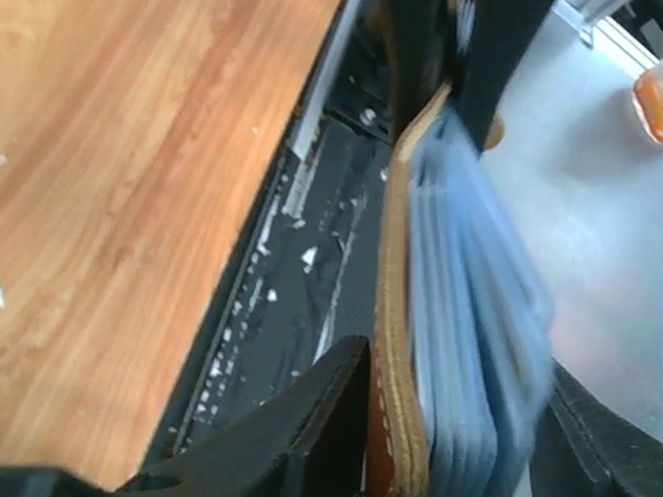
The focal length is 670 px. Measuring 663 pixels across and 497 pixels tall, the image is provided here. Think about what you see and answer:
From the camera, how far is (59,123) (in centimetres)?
43.7

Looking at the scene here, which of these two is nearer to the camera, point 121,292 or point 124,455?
point 124,455

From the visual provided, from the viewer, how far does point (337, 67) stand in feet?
1.870

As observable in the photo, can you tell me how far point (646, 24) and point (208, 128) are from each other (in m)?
2.416

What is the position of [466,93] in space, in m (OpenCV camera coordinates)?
(0.026, -0.030, 0.127)

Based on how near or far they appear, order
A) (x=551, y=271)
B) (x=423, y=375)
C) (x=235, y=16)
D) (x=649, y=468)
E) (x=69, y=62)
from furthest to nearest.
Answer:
(x=551, y=271) → (x=235, y=16) → (x=69, y=62) → (x=423, y=375) → (x=649, y=468)

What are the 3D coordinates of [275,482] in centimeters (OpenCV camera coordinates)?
(-0.6, 2.5, 7.2)

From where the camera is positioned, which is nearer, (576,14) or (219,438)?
(219,438)

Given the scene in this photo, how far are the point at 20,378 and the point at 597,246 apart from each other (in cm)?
52.5

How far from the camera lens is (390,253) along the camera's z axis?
106mm

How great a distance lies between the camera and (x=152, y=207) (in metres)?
0.444

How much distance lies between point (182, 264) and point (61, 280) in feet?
0.225

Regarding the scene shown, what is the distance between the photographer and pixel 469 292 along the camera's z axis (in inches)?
4.10

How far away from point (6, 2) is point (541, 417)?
457mm

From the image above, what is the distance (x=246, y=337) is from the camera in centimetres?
44.0

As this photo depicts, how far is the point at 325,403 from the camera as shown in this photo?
3.98 inches

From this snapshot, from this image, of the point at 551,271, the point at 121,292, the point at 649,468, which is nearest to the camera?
the point at 649,468

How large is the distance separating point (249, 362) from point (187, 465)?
0.359 metres

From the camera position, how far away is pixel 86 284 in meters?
0.406

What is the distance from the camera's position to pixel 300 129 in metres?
0.530

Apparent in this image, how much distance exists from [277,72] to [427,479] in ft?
1.585

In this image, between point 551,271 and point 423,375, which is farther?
point 551,271

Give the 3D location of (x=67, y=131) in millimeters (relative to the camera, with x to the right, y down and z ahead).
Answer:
(-156, -71, 437)
